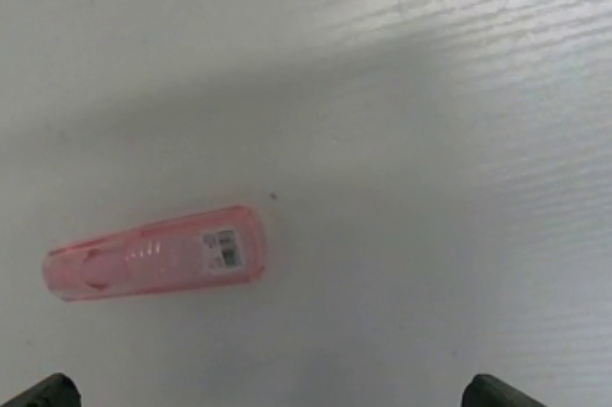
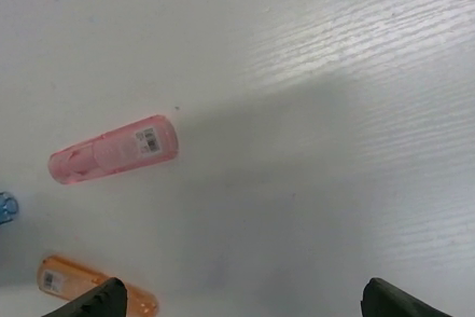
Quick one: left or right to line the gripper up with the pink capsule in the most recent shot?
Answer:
left
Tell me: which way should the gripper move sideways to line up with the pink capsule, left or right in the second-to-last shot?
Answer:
left
